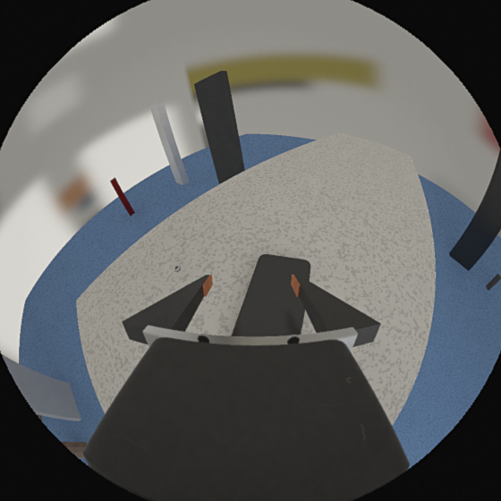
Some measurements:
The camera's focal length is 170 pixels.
Aim at the phone located at (273,299) image vertical direction:
Down
Aim at the spot at (424,237) image vertical direction:
Up
Aim at the spot at (242,306) image vertical direction:
Down
side shift to align with the phone located at (273,299):
23 mm right
axial distance tip to the phone located at (273,299):
29 mm
the spot at (242,306) lateral offset from jaws:
10 mm left
fingertip distance (the spot at (218,266)):
98 mm
